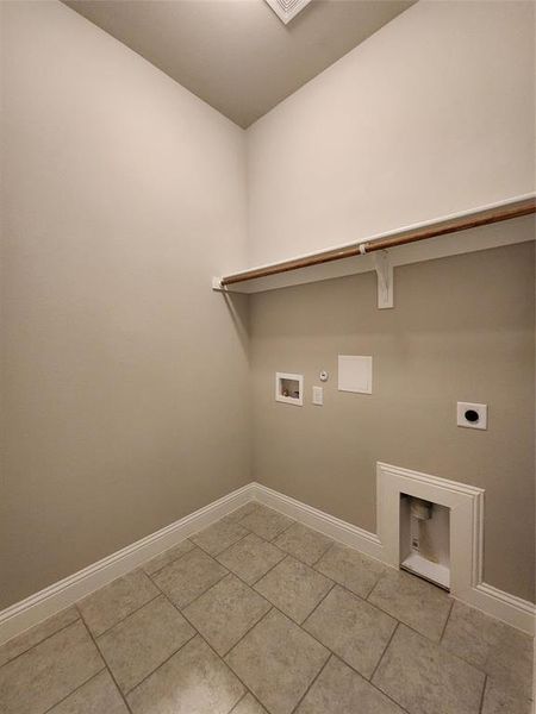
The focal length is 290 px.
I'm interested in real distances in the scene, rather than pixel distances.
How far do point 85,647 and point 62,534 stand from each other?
0.45 m

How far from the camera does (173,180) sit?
1.75 meters

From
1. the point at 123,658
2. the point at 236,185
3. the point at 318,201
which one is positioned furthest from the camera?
the point at 236,185

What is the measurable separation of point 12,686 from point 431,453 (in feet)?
6.14

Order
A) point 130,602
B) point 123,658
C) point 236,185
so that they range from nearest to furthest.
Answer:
1. point 123,658
2. point 130,602
3. point 236,185

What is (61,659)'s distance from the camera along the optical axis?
111 cm

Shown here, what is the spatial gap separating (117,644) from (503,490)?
170 centimetres

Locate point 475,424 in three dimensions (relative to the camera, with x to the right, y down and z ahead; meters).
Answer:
(0.92, 0.30, 1.28)

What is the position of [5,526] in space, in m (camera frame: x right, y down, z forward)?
(-1.08, 0.70, 1.20)

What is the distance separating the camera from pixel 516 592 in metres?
1.20

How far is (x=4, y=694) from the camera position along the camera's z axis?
3.29ft

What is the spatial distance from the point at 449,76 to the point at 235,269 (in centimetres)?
145

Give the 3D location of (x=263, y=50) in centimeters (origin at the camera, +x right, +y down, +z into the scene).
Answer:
(-2, -168, 159)

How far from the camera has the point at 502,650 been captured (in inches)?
43.6

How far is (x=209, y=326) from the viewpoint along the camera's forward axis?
194 centimetres

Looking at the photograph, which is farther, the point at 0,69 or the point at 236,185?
the point at 236,185

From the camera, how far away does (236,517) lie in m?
2.03

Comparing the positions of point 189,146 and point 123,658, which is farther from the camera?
point 189,146

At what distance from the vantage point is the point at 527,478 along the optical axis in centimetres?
118

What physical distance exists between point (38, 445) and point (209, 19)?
86.0 inches

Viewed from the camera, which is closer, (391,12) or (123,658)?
(123,658)

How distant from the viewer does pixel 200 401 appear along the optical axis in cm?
191

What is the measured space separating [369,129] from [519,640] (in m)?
2.41
